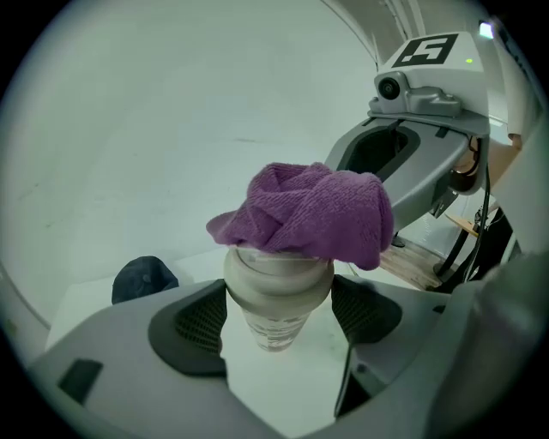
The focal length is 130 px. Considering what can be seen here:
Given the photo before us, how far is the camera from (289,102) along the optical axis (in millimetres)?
351

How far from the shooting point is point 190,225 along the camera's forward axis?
0.325 metres

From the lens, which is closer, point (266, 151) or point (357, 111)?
point (266, 151)

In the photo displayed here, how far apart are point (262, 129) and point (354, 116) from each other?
2.004ft

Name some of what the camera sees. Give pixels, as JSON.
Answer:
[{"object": "clear drink container", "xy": [276, 295]}, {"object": "purple cloth", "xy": [310, 214]}]

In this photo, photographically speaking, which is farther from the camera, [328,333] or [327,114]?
[327,114]

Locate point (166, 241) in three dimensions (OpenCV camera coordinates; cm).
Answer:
(-30.2, 6.7, 29.6)

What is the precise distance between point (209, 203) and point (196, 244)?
0.433 feet

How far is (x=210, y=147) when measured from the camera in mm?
290

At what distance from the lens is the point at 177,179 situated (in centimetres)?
27.1

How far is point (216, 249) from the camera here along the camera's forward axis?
1.264 ft

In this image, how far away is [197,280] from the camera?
0.843 ft

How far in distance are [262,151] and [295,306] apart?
0.402 metres

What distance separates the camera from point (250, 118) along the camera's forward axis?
1.028 feet

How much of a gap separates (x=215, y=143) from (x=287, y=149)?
237 millimetres

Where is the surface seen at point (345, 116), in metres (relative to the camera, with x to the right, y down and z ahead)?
(0.353, -0.513, 0.511)

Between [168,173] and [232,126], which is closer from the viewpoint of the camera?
[168,173]

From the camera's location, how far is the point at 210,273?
0.283m
